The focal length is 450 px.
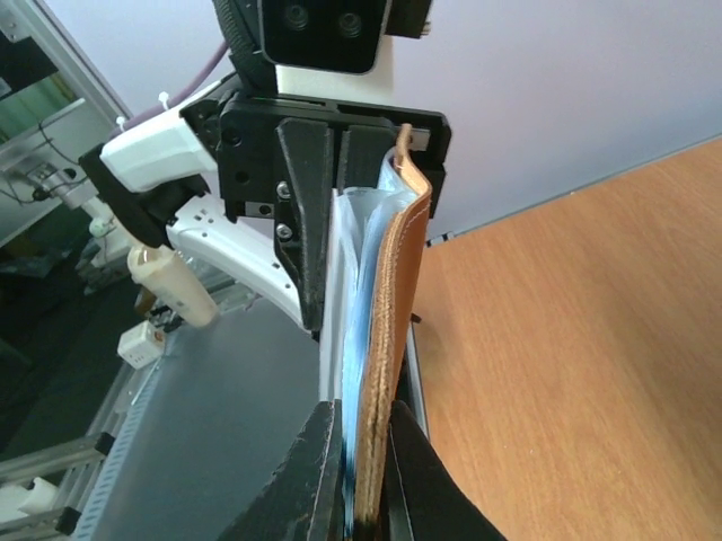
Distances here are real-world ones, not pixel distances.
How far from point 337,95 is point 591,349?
0.407 m

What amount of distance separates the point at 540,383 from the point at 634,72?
0.483m

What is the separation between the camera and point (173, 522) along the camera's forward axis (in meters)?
0.534

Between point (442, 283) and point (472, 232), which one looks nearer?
point (442, 283)

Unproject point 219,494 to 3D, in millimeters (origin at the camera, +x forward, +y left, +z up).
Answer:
(535, 168, -276)

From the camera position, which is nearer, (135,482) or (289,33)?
(289,33)

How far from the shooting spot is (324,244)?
143 millimetres

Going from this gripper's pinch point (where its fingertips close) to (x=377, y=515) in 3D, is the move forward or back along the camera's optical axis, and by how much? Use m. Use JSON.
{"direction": "back", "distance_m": 0.026}

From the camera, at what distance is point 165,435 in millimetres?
656

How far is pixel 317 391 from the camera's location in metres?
0.590

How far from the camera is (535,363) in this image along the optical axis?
1.580 feet

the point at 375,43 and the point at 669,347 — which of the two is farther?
the point at 669,347

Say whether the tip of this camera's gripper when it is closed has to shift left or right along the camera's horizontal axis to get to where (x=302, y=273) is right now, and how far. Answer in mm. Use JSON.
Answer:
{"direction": "left", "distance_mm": 18}

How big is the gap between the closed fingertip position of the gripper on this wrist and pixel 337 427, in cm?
2.0

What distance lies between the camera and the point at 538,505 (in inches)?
14.91

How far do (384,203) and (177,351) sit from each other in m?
0.806

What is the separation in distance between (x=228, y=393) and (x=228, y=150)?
0.554 meters

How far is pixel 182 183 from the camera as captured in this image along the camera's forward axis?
1.601 ft

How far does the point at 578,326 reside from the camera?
491 millimetres

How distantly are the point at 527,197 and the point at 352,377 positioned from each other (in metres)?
0.750

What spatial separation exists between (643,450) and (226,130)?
1.357ft

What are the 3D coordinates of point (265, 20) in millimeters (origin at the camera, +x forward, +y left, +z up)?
(147, 31, 83)

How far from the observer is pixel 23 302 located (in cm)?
433.2

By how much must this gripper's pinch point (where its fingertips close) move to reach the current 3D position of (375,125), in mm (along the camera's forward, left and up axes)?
(78, -6, 89)

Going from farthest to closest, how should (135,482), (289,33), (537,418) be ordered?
(135,482) → (537,418) → (289,33)

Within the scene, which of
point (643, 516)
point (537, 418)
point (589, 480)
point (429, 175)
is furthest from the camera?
point (537, 418)

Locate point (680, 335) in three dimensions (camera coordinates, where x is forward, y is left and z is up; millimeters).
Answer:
(433, -319, -67)
